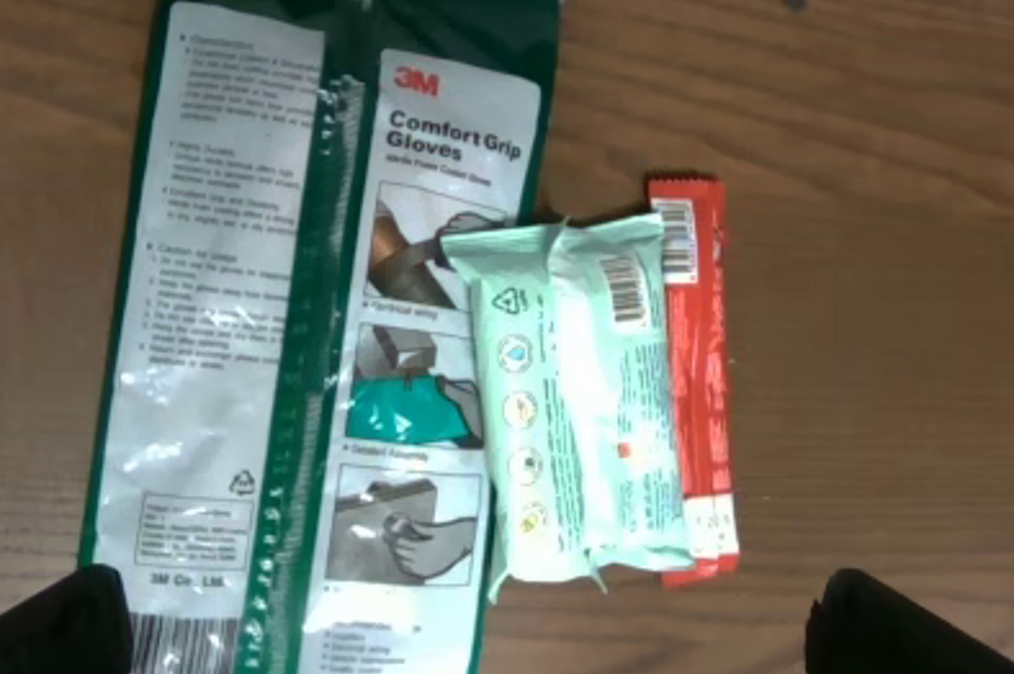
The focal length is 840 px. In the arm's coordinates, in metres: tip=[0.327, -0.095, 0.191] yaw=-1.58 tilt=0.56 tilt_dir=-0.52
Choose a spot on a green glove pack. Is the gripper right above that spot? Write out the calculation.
Green glove pack: pixel (320, 320)
Spot straight below the gripper: (290, 436)
Gap right in the picture ~ 0.010 m
Gap up in the picture ~ 0.038 m
Picture right, in the arm's axes = (cos(yaw), sin(yaw)) = (cos(-1.58), sin(-1.58)) = (-0.009, -1.000)
Picture up, in the arm's axes = (-sin(yaw), cos(yaw)) = (1.000, -0.009)
Move = gap right * picture right + gap up * picture up = 0.010 * (-0.009, -1.000) + 0.038 * (1.000, -0.009) = (0.038, -0.010) m
Target = tip + move = (0.327, -0.095) + (0.038, -0.010) = (0.365, -0.105) m
Length of the move = sqrt(0.038**2 + (-0.010)**2) = 0.039 m
Lined up (within 0.02 m)? 0.039 >= 0.02, so no
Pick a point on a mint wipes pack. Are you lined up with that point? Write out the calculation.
Mint wipes pack: pixel (588, 394)
Spot straight below the gripper: (290, 436)
Gap right in the picture ~ 0.100 m
Gap up in the picture ~ 0.014 m
Picture right, in the arm's axes = (cos(yaw), sin(yaw)) = (cos(-1.58), sin(-1.58)) = (-0.009, -1.000)
Picture up, in the arm's axes = (-sin(yaw), cos(yaw)) = (1.000, -0.009)
Move = gap right * picture right + gap up * picture up = 0.100 * (-0.009, -1.000) + 0.014 * (1.000, -0.009) = (0.013, -0.100) m
Target = tip + move = (0.327, -0.095) + (0.013, -0.100) = (0.340, -0.195) m
Length of the move = sqrt(0.013**2 + (-0.100)**2) = 0.101 m
Lined up (within 0.02 m)? 0.101 >= 0.02, so no
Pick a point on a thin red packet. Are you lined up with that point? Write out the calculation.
Thin red packet: pixel (696, 371)
Spot straight below the gripper: (290, 436)
Gap right in the picture ~ 0.150 m
Gap up in the picture ~ 0.021 m
Picture right, in the arm's axes = (cos(yaw), sin(yaw)) = (cos(-1.58), sin(-1.58)) = (-0.009, -1.000)
Picture up, in the arm's axes = (-sin(yaw), cos(yaw)) = (1.000, -0.009)
Move = gap right * picture right + gap up * picture up = 0.150 * (-0.009, -1.000) + 0.021 * (1.000, -0.009) = (0.020, -0.150) m
Target = tip + move = (0.327, -0.095) + (0.020, -0.150) = (0.347, -0.245) m
Length of the move = sqrt(0.020**2 + (-0.150)**2) = 0.151 m
Lined up (within 0.02 m)? 0.151 >= 0.02, so no
